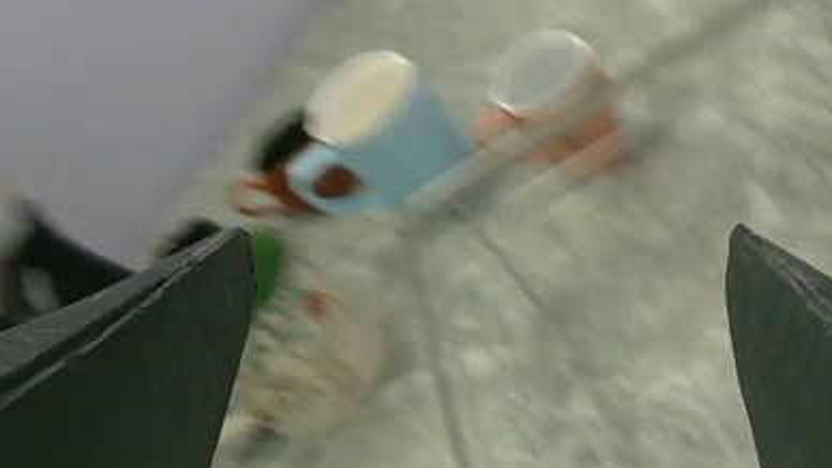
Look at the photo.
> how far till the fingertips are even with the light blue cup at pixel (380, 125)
roughly 29.0 cm
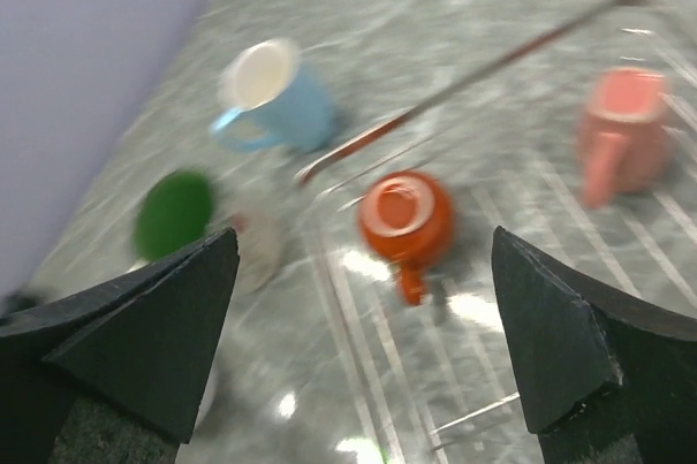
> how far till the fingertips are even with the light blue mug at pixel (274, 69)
roughly 31.9 cm
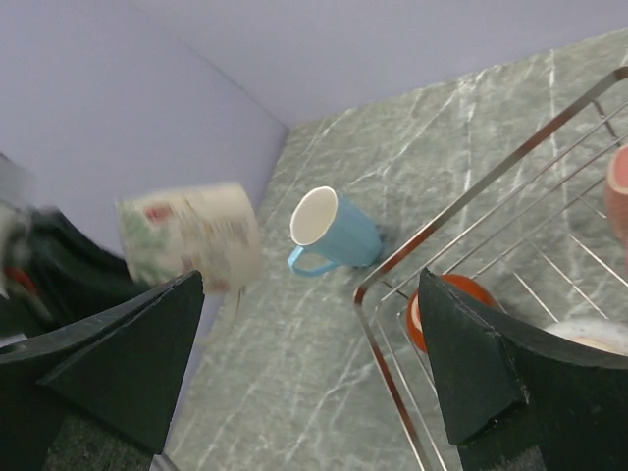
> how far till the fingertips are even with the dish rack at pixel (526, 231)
roughly 18.3 cm
